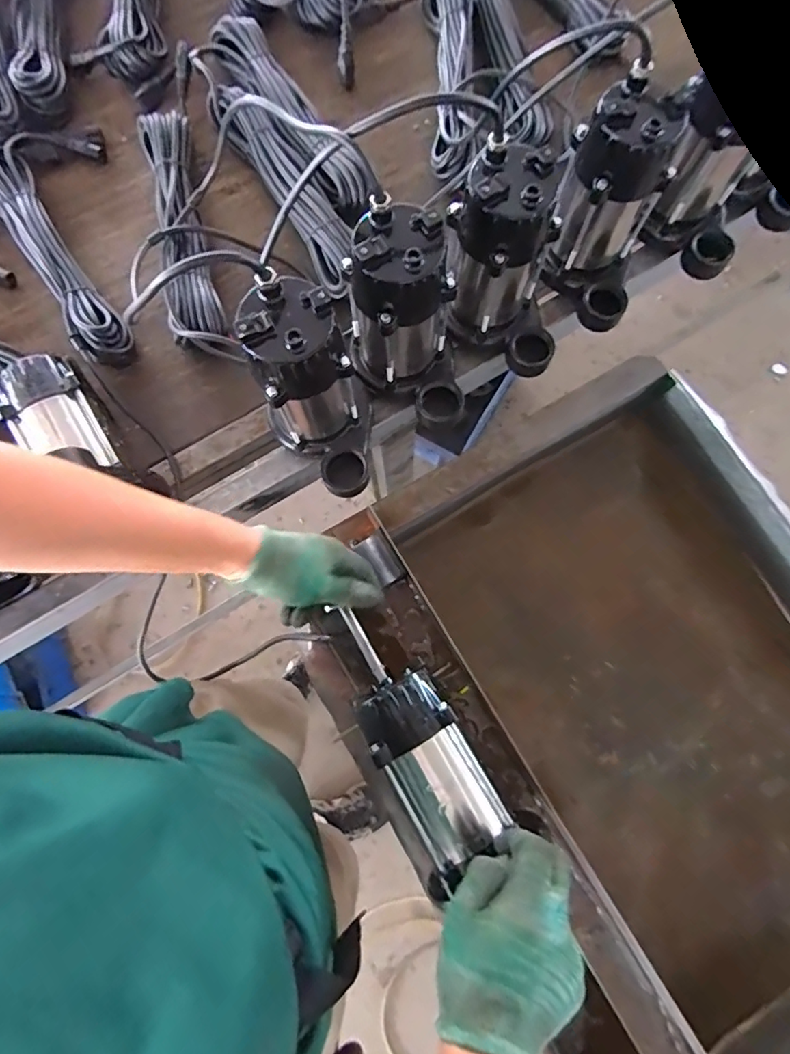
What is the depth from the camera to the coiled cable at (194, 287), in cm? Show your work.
Edge pixels: (155, 112), (210, 353)
Physical size parallel to the image plane: about 31.7 cm
Size in the image = sqrt((210 - 155)^2 + (353 - 112)^2) = 247 px
Focal length: about 510 px
Distance = focal length * physical size / size in the image = 510 * 31.7 / 247 = 65.5 cm
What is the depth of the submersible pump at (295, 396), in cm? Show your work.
Edge pixels: (263, 267), (354, 496)
Physical size parallel to the image plane: about 25.5 cm
Size in the image = sqrt((354 - 263)^2 + (496 - 267)^2) = 246 px
Distance = focal length * physical size / size in the image = 510 * 25.5 / 246 = 52.9 cm
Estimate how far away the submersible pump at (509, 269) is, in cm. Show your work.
Edge pixels: (518, 142), (510, 370)
Physical size parallel to the image plane: about 25.1 cm
Size in the image = sqrt((518 - 510)^2 + (370 - 142)^2) = 228 px
Distance = focal length * physical size / size in the image = 510 * 25.1 / 228 = 56.1 cm
